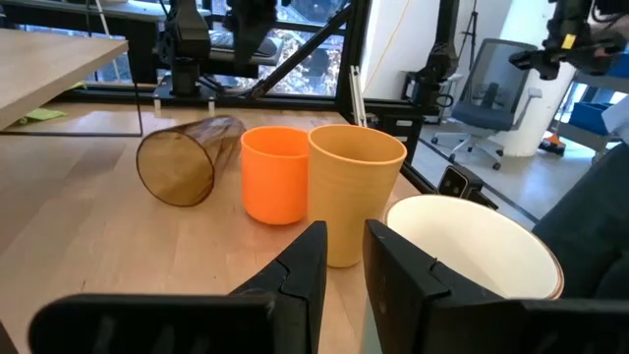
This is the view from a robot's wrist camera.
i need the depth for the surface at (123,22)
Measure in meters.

0.786 m

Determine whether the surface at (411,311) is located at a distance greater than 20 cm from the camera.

no

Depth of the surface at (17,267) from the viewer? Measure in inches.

10.4 in

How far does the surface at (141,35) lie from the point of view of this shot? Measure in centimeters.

79.5 cm

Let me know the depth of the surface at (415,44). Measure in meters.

3.118 m

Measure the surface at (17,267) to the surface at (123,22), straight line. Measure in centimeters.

73.7 cm

